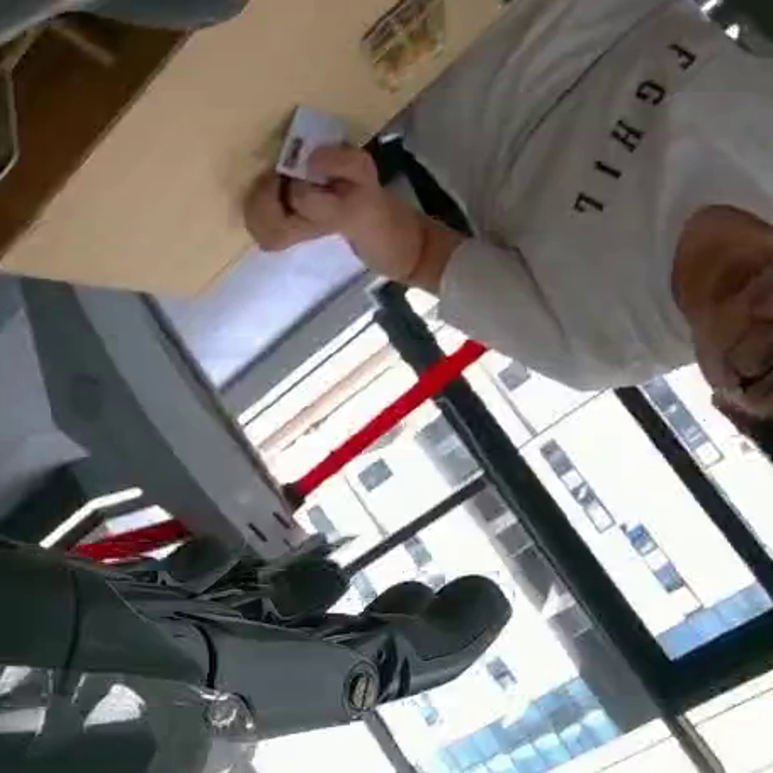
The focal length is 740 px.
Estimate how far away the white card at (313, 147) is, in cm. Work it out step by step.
Physical span ≈ 5.8 cm
Opposite edges: (302, 179), (326, 114)
Span in pixels = √((326 − 302)² + (179 − 114)²) = 69 px
Distance = focal length × physical span ÷ span in pixels = 740 × 5.8 ÷ 69 = 62.2 cm
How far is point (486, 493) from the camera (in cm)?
373.2
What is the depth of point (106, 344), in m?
1.44
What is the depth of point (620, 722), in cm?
349.5
